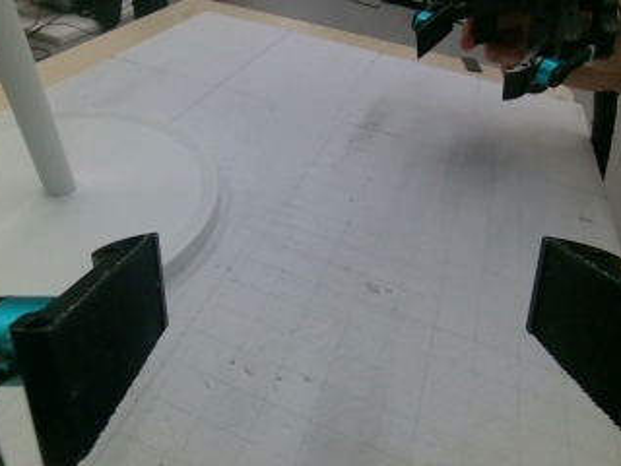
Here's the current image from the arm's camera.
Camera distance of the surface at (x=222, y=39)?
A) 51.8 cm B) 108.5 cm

A

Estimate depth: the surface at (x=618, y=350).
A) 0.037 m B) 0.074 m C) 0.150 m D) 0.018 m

B

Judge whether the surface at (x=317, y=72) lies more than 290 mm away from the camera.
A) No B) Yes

B

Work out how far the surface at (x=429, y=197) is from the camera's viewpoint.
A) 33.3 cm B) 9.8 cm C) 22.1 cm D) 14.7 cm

A

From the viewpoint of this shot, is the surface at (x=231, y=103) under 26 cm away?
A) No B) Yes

A

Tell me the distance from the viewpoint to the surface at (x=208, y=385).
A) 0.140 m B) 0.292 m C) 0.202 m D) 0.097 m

C

